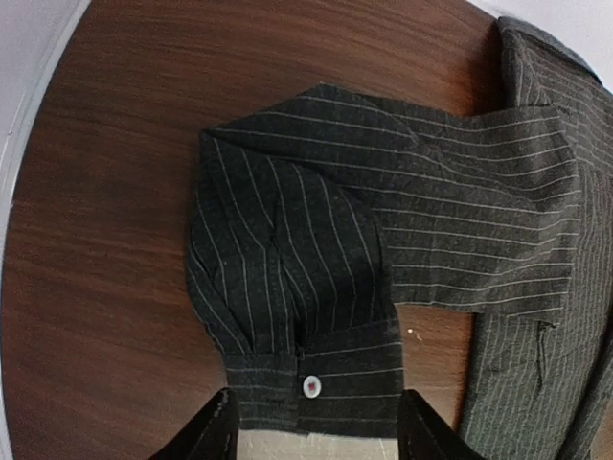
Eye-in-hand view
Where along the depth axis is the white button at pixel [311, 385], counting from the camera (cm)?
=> Looks like 16.4 cm.
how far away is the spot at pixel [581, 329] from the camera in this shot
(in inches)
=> It's about 9.6 in away.
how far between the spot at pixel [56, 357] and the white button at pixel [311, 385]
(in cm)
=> Around 16.2 cm.
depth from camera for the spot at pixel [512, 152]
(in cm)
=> Estimated at 19.1 cm.
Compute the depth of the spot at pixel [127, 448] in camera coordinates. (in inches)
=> Its depth is about 6.2 in.
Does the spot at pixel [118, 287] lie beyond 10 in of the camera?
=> no
